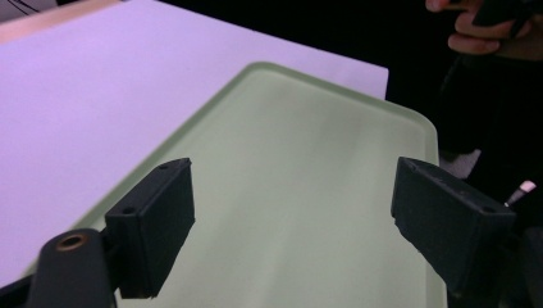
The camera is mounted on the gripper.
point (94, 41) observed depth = 406 mm
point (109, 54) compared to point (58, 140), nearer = point (58, 140)
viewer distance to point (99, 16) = 467 mm
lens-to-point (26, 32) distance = 433 mm
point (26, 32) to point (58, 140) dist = 303 mm
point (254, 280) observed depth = 201 mm
